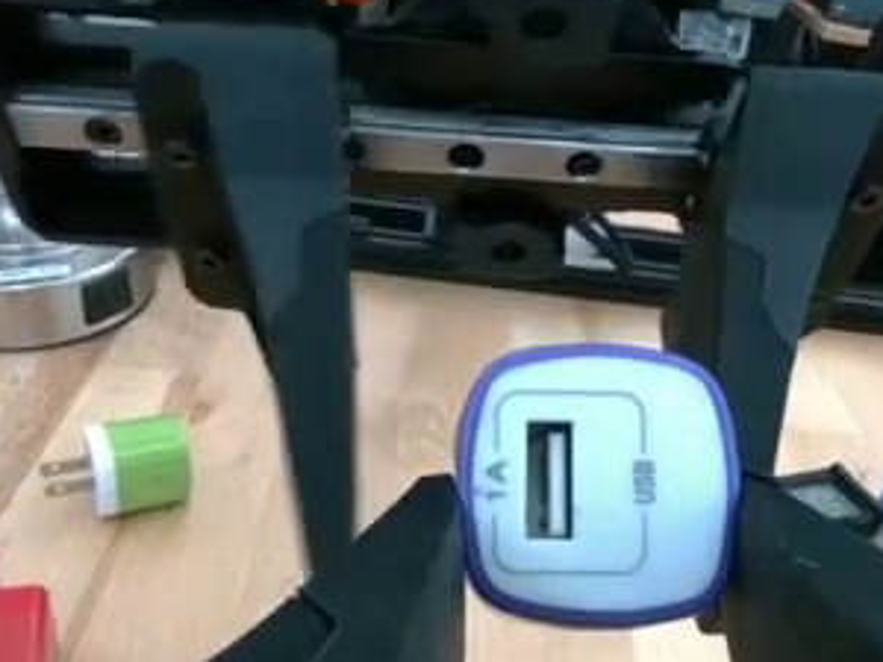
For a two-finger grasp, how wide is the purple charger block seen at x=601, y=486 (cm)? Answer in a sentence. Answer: In reality, the purple charger block seen at x=601, y=486 is 2.9 cm wide.
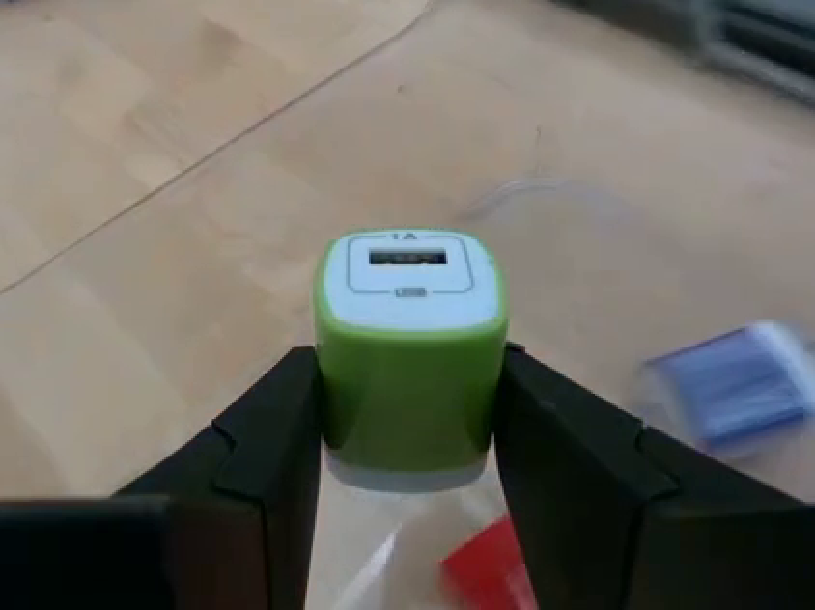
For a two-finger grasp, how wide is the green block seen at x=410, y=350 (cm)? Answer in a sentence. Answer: In reality, the green block seen at x=410, y=350 is 2.7 cm wide.
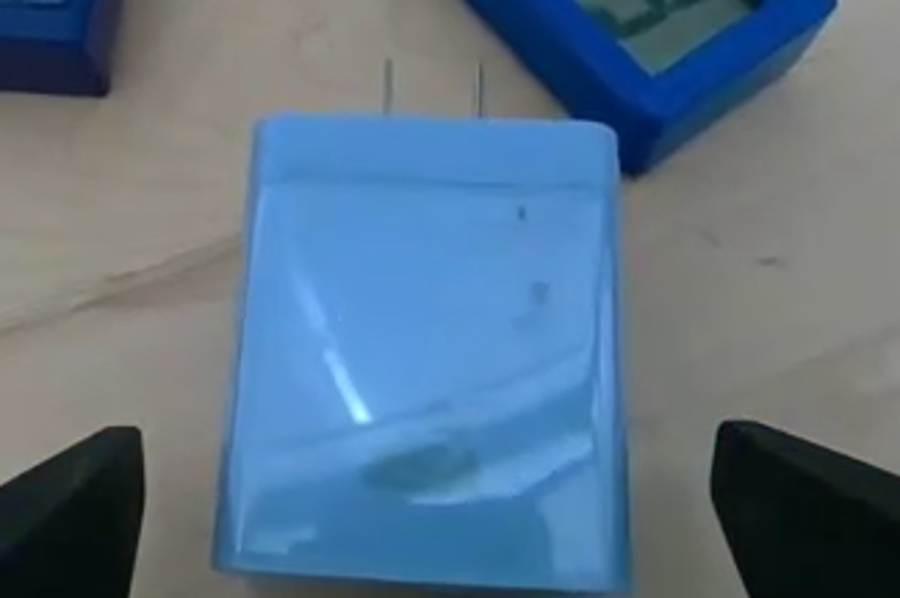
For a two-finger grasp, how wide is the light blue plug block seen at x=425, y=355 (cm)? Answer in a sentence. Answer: In reality, the light blue plug block seen at x=425, y=355 is 4.5 cm wide.
